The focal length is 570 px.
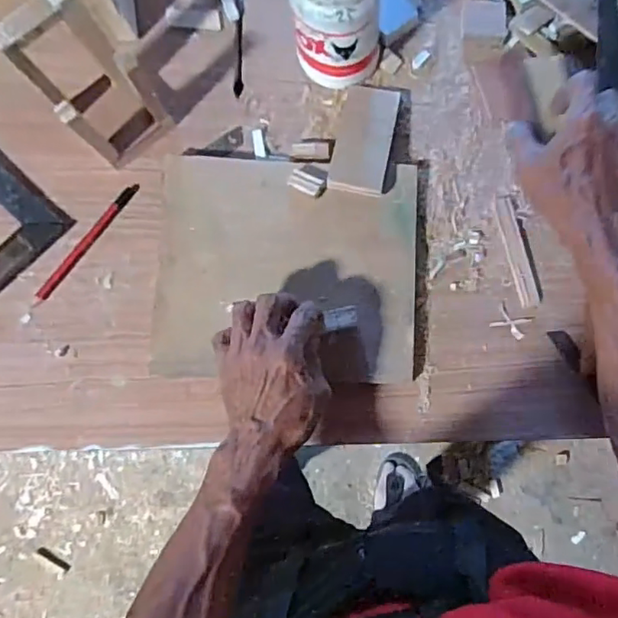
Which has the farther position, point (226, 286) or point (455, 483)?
point (455, 483)

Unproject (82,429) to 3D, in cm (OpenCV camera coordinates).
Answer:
(-19.6, 11.1, 54.9)

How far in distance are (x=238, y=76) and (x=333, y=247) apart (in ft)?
0.678

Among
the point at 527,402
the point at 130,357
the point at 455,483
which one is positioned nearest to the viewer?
the point at 527,402

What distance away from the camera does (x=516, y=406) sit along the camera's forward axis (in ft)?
1.667

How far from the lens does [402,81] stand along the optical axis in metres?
0.590

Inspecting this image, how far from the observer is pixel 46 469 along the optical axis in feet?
4.283

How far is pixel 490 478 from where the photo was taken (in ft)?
3.937

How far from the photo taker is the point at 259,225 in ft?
1.817

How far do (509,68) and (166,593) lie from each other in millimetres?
479

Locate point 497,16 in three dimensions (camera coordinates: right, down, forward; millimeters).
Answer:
(197, -299, 582)

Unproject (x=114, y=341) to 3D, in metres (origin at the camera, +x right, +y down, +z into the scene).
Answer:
(-0.170, 0.032, 0.563)

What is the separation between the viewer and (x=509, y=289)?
53.1 centimetres

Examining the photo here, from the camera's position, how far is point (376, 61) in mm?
590

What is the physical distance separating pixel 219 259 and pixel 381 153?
18.2 centimetres

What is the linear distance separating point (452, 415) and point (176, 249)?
0.296 meters

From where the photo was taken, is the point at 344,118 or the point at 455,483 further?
the point at 455,483

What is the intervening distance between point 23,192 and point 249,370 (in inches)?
11.55

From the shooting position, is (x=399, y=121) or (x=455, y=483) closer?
(x=399, y=121)

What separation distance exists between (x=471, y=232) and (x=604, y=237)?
0.172 metres

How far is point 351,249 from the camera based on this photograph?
1.772 feet

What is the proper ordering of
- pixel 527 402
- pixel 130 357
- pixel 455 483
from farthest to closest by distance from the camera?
pixel 455 483 → pixel 130 357 → pixel 527 402

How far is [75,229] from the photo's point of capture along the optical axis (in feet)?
1.916
